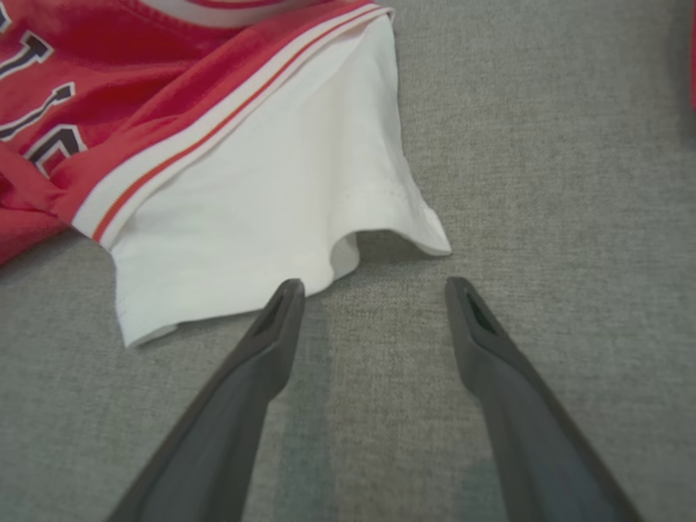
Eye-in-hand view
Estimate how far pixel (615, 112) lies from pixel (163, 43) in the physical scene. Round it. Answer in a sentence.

The actual distance between pixel (163, 43) and pixel (615, 112) is close to 19 cm.

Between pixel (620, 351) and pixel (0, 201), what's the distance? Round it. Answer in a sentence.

Taking depth into account, pixel (620, 351) and pixel (0, 201) are 23 cm apart.

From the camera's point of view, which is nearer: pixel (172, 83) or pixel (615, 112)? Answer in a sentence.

In the comparison between pixel (172, 83) and pixel (615, 112), the closer to the camera is pixel (615, 112).

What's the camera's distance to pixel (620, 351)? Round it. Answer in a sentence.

From the viewpoint of this photo, pixel (620, 351) is 9 cm away.

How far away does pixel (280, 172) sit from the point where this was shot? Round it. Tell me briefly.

Judging by eye, pixel (280, 172) is 14 cm from the camera.

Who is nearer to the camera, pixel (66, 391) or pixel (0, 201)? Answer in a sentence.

In the depth comparison of pixel (66, 391) and pixel (0, 201), the closer one is pixel (66, 391).

